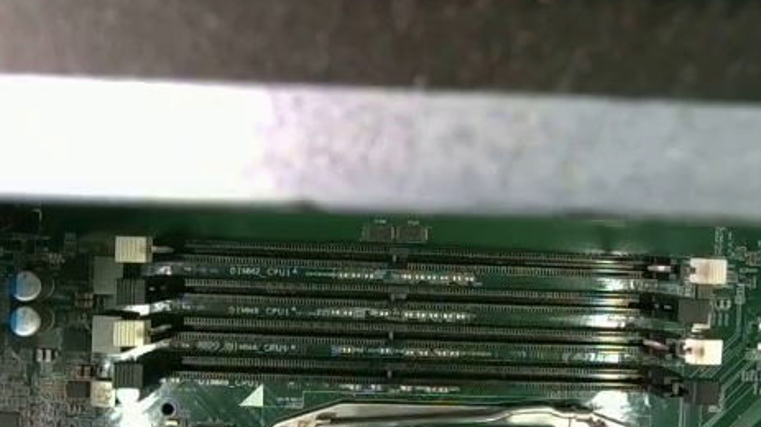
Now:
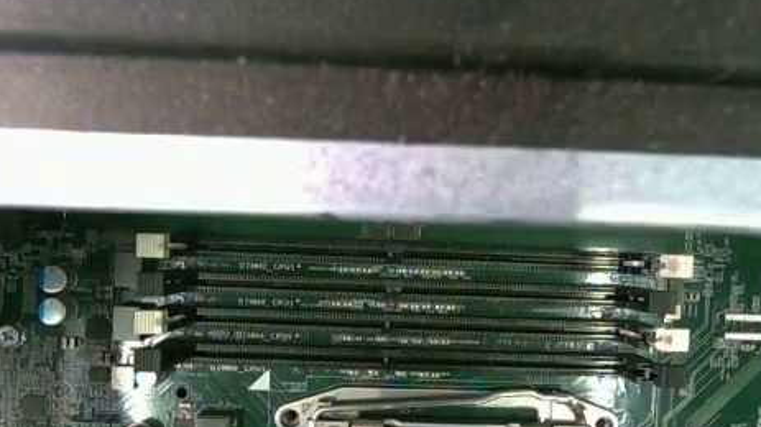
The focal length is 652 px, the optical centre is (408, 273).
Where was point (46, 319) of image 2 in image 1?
[19, 329]
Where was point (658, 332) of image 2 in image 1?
[687, 343]
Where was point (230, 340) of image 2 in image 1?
[220, 352]
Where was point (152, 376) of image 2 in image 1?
[134, 392]
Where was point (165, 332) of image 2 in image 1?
[148, 344]
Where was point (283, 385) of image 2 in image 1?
[278, 401]
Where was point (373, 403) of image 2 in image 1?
[376, 420]
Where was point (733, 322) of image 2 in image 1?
out of view
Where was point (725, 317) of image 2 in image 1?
[758, 327]
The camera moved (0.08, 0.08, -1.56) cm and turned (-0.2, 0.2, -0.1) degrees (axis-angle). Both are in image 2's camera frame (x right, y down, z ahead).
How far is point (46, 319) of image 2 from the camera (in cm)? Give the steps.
In image 1: (19, 329)
Lens distortion: small
Corrected for the turn = (19, 329) rotated by (0.2, -0.2, 0.1) degrees = (16, 326)
Parallax in x = 16 - 46 = -30 px
Pixels from centre = 16 - 408 = -392 px
Depth = (focal length * move right - pixels from centre * move ahead) / parallax = (652 * 0.08 - (-392) * (-1.56)) / (-30) = (52.16 - 611.52) / (-30) = -559.36 / (-30) = 18.6 cm
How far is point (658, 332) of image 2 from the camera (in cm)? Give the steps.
In image 1: (687, 343)
Lens distortion: small
Corrected for the turn = (687, 343) rotated by (0.2, -0.2, 0.1) degrees = (684, 341)
Parallax in x = 684 - 658 = 26 px
Pixels from centre = 684 - 408 = 276 px
Depth = (focal length * move right - pixels from centre * move ahead) / parallax = (652 * 0.08 - 276 * (-1.56)) / 26 = (52.16 - (-430.56)) / 26 = 482.72 / 26 = 18.6 cm
